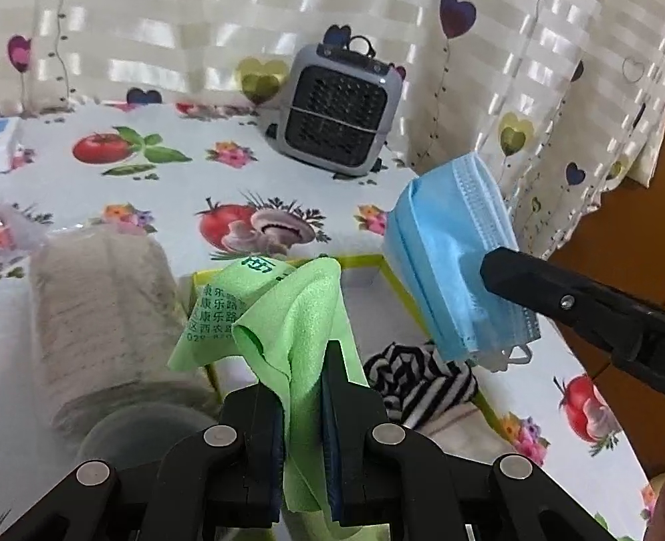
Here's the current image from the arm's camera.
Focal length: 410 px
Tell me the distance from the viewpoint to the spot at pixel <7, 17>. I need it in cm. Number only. 26.0
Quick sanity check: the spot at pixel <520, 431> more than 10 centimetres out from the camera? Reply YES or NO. YES
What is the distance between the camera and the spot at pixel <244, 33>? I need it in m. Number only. 0.397
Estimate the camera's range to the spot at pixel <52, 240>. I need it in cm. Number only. 17.9
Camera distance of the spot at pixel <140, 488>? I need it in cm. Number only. 6.6
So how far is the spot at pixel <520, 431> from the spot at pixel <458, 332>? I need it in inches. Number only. 4.4
